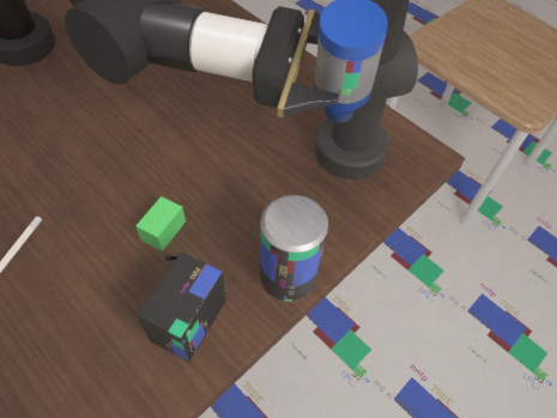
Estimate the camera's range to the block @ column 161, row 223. 57 centimeters
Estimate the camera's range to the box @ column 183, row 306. 47 centimeters
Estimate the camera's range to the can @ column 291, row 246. 45 centimeters
